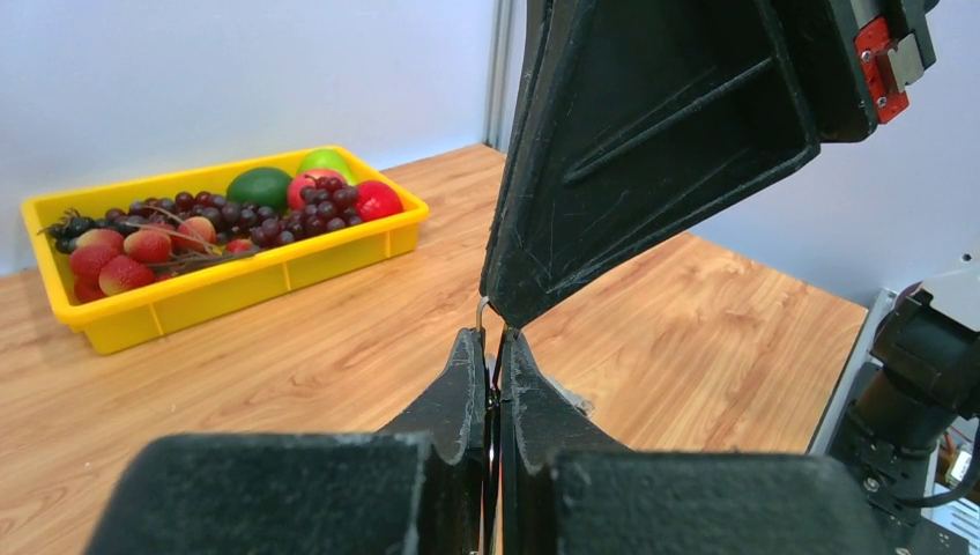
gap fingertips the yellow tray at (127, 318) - 43.8 centimetres.
